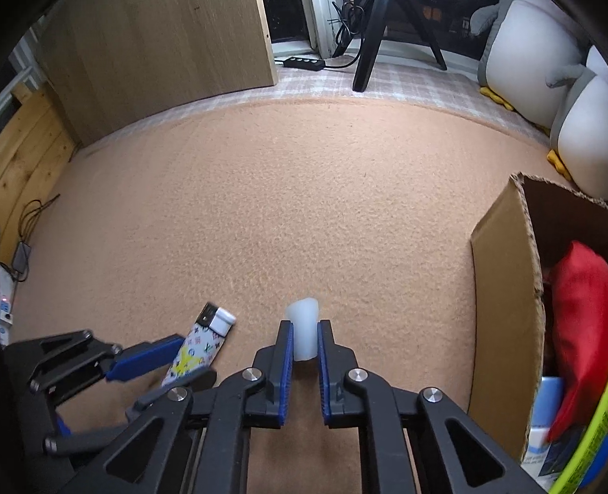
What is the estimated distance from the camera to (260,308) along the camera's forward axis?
145 millimetres

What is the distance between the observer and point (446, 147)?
181 mm

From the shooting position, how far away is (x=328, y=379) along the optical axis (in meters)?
0.08

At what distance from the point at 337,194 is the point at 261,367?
129mm

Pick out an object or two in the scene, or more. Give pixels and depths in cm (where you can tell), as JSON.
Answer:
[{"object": "green tube", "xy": [586, 444]}, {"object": "lighter", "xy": [203, 346], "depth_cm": 12.9}, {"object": "tripod leg", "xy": [368, 43]}, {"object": "power strip", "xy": [305, 63], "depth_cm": 29.1}, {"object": "red pouch", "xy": [579, 306]}, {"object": "wooden panel", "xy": [165, 51]}]

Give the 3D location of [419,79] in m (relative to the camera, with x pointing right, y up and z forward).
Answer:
(0.159, 0.237, 0.251)

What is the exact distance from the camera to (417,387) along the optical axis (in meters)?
0.11

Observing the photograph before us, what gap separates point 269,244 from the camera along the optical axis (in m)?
0.16

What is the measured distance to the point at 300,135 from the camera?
0.695ft

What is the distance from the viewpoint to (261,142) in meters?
0.22

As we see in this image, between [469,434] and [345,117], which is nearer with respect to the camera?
[469,434]

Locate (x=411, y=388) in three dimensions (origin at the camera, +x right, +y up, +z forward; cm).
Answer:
(6.0, -7.7, 10.9)

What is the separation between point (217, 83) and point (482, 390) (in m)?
0.43

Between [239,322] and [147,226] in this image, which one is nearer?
[239,322]

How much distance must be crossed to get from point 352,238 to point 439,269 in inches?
2.37

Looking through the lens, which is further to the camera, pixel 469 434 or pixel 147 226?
pixel 147 226

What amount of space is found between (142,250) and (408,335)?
8.68 inches

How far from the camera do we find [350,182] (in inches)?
6.94
